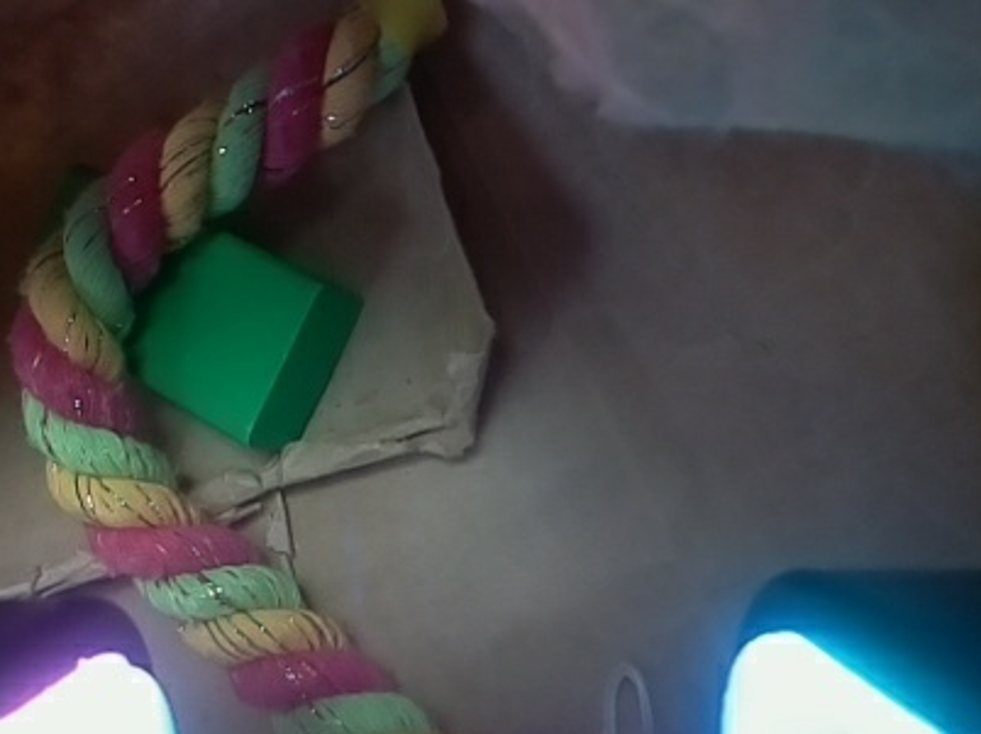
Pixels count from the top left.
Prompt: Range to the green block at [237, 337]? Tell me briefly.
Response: The distance from the camera to the green block at [237, 337] is 126 mm.

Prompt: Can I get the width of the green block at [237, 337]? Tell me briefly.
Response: Edge to edge, the green block at [237, 337] spans 33 mm.

